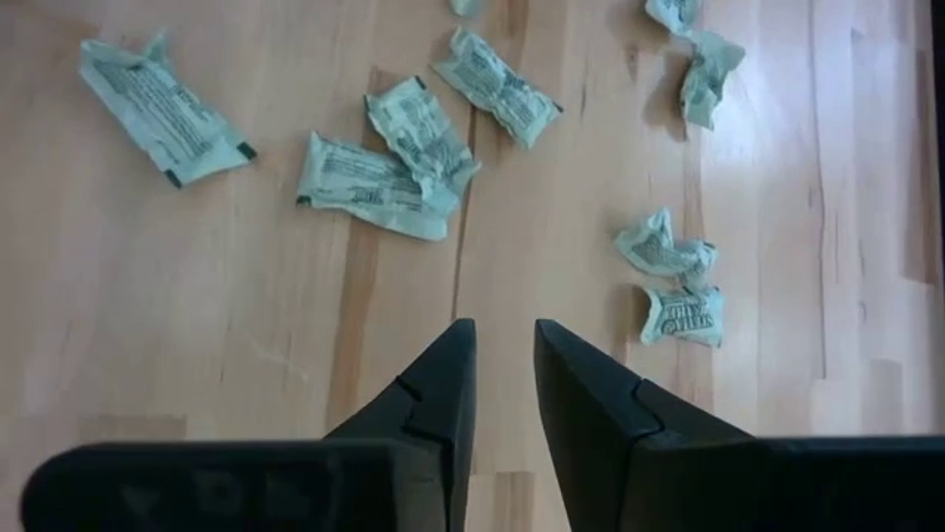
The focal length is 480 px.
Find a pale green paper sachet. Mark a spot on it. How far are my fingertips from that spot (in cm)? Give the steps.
Where the fingertips would meet: pixel (515, 346), depth ≈ 10.9 cm
Pale green paper sachet: pixel (188, 139), depth ≈ 15.7 cm
Forward = object depth - fingertip depth = 15.7 - 10.9 = 4.8 cm
Right of the fingertips ≈ -10.2 cm
Down from the fingertips ≈ -5.9 cm
Straight-line distance = √(forward² + right² + down²) = √(4.8² + (-10.2)² + (-5.9)²) = 12.7 cm
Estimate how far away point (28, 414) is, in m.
0.140
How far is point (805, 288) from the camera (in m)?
0.275
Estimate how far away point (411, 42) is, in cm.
19.7
